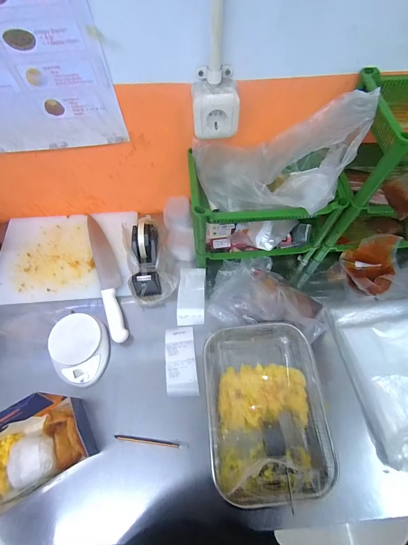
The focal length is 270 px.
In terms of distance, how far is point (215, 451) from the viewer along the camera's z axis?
1.557 feet

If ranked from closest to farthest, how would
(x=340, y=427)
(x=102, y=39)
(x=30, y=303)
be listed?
(x=102, y=39) → (x=340, y=427) → (x=30, y=303)

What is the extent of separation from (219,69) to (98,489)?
0.783 meters

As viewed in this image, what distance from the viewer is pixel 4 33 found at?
388 millimetres

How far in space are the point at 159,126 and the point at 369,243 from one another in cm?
53.0

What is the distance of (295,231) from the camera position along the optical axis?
67.9 cm

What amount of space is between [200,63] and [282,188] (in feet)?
0.805

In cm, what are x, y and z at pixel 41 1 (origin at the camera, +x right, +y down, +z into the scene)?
(-21.9, -36.5, 36.6)

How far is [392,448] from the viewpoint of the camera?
19.40 inches

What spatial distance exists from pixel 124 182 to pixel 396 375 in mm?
735

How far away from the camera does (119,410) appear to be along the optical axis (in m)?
0.548

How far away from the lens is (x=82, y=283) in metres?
0.666

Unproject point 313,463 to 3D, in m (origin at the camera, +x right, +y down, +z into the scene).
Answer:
(0.194, 0.337, 0.480)

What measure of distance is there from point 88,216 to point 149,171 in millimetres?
226

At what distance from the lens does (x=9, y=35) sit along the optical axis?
0.391 metres

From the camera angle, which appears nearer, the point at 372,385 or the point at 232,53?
the point at 232,53

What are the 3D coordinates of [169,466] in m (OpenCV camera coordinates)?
(-0.067, 0.373, 0.522)

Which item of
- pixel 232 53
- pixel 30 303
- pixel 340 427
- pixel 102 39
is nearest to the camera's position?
pixel 102 39

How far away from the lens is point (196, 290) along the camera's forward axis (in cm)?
63.1

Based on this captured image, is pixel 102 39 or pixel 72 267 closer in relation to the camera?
pixel 102 39

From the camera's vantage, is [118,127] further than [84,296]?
No

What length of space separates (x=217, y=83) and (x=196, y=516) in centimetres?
77.1

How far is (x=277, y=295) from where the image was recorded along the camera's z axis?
0.580m
